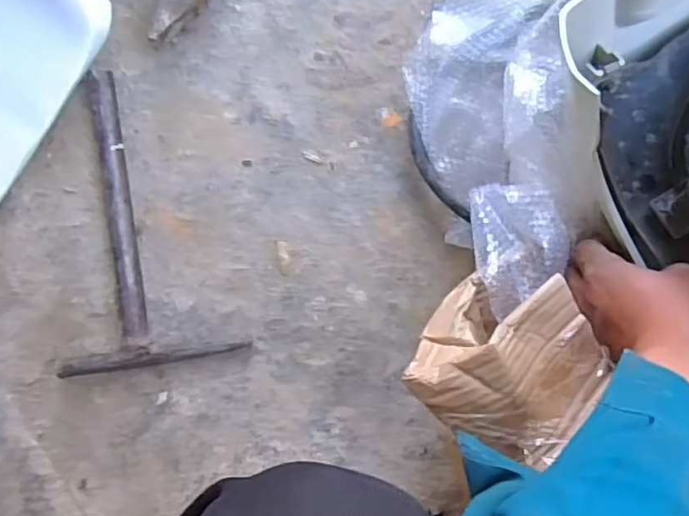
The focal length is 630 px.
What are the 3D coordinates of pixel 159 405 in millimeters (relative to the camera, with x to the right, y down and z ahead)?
(-183, 146, 634)

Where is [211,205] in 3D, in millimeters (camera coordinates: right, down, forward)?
(-137, -55, 652)

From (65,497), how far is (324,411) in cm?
27.1

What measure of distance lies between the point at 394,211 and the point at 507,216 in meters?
0.136

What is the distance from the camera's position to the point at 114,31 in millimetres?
681

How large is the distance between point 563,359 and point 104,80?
524mm

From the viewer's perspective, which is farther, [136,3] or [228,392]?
[136,3]

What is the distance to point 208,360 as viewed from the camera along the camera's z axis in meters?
0.622

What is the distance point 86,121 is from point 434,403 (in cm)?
47.5

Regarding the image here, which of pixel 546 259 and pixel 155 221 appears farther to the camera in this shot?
pixel 155 221

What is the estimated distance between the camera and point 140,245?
650 mm

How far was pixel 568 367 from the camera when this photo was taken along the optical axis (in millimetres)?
446

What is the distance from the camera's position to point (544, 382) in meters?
0.431

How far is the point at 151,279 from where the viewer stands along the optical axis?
0.649m

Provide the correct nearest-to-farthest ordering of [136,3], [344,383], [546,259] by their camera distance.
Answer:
[546,259], [344,383], [136,3]

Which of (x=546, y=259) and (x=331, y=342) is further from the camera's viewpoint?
(x=331, y=342)

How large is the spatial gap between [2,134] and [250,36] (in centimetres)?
28.1

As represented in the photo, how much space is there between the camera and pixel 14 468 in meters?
0.638

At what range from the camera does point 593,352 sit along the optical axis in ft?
1.508

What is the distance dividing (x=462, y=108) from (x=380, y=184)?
0.110 metres

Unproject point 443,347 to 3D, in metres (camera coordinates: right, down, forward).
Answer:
(0.072, 0.063, 0.448)

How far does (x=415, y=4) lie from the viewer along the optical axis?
652mm

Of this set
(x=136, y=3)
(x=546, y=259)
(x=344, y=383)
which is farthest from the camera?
(x=136, y=3)
